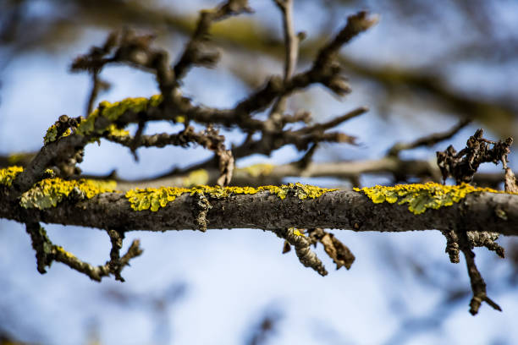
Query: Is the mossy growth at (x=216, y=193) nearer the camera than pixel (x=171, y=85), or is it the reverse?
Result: pixel (x=171, y=85)
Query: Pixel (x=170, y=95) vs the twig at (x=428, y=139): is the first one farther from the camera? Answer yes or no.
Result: No.
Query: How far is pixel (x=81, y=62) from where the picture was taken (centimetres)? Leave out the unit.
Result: 20.6
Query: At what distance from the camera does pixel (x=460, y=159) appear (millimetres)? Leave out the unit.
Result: 243
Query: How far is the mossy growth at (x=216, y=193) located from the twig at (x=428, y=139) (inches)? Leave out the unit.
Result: 7.7
